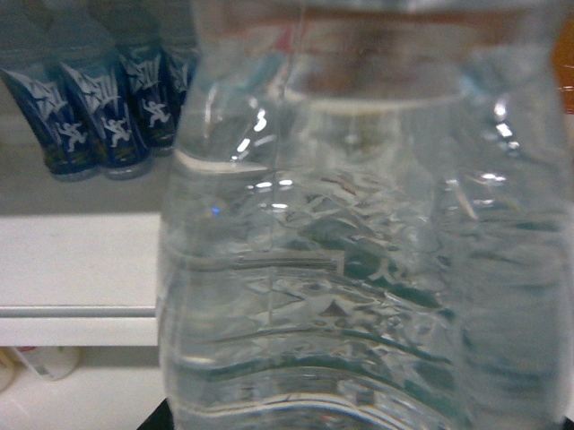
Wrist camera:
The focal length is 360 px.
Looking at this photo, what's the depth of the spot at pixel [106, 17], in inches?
16
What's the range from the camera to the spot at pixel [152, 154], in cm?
51
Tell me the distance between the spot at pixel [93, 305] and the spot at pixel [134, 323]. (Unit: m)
0.04
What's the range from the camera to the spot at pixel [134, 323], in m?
0.30
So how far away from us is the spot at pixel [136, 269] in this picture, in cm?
34
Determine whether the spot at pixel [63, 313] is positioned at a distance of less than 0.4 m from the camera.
Yes
